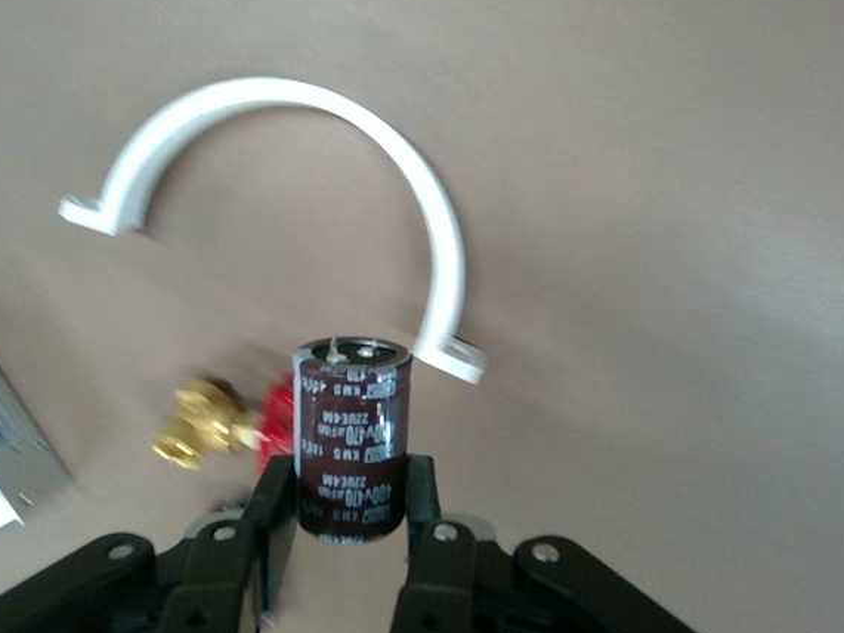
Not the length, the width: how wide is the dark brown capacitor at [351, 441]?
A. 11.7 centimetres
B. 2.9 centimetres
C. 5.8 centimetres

B. 2.9 centimetres

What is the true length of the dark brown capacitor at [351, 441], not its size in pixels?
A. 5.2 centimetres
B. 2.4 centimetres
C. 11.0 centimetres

A. 5.2 centimetres

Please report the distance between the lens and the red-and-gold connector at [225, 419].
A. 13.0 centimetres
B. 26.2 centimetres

B. 26.2 centimetres

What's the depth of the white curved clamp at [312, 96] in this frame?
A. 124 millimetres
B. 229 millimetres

B. 229 millimetres

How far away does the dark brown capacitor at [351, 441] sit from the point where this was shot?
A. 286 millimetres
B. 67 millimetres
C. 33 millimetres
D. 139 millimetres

D. 139 millimetres

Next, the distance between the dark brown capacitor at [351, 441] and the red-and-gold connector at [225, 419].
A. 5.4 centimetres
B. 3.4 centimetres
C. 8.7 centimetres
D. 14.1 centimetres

D. 14.1 centimetres

